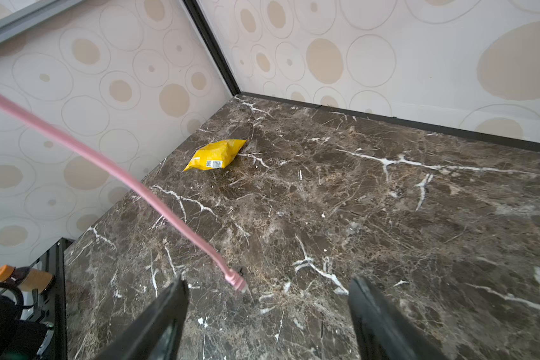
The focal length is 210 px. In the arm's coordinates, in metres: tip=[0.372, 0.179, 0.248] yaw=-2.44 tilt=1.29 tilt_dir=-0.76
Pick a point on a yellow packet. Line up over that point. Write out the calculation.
Yellow packet: at (215, 156)
Going straight down, the gripper lands at: (339, 358)
Gap right in the picture ≈ -0.197 m
Gap up in the picture ≈ 0.351 m
Picture right, in the arm's axes = (cos(yaw), sin(yaw)) = (cos(-2.44), sin(-2.44)) = (-0.764, -0.645)
Picture up, in the arm's axes = (-sin(yaw), cos(yaw)) = (0.645, -0.764)
Move = gap right × picture right + gap up × picture up = -0.197 × (-0.764, -0.645) + 0.351 × (0.645, -0.764) = (0.377, -0.141) m
Target = tip + move = (0.372, 0.179) + (0.377, -0.141) = (0.749, 0.038) m
Length of the move = √(0.377² + (-0.141)²) = 0.403 m
Lined up before the move (within 0.02 m)? 0.403 ≥ 0.02, so no
